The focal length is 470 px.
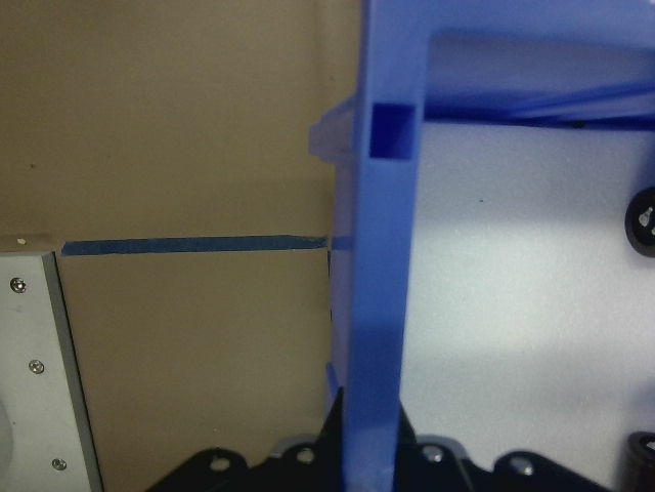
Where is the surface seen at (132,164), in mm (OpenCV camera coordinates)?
(-129, -52, 306)

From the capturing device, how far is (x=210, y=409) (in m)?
0.350

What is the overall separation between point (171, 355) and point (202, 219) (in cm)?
10.3

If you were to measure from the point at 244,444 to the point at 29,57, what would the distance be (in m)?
0.298

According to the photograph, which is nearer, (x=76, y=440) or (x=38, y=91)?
(x=38, y=91)

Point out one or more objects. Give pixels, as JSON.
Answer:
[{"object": "blue wall", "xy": [378, 308]}]

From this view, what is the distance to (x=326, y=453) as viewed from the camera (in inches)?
4.47

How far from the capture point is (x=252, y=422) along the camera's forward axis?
352 millimetres

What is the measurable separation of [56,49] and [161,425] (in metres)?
0.266

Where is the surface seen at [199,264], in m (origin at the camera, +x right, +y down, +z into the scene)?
(-0.090, 0.013, 0.322)

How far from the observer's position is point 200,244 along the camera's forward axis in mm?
318

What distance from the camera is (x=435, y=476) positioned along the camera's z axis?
0.342ft

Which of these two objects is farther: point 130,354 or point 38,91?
point 130,354

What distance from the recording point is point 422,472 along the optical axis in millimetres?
106

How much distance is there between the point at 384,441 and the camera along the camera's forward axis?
0.111 m

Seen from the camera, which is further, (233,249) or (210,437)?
(210,437)

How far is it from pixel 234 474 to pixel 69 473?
0.332 m

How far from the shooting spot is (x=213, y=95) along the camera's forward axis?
0.294 meters
